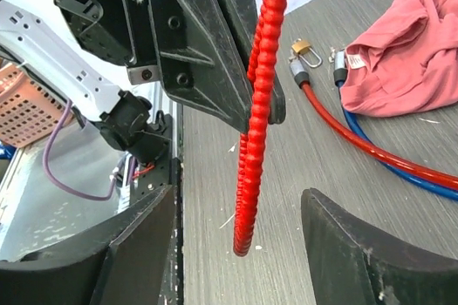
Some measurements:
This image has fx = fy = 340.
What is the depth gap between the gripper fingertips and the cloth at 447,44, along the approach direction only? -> The cloth at 447,44: 276 mm.
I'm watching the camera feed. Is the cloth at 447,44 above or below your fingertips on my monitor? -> The cloth at 447,44 appears above the fingertips in the image.
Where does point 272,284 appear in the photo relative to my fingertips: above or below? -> Point 272,284 appears below the fingertips in the photo.
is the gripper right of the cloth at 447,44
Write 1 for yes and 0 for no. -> 0
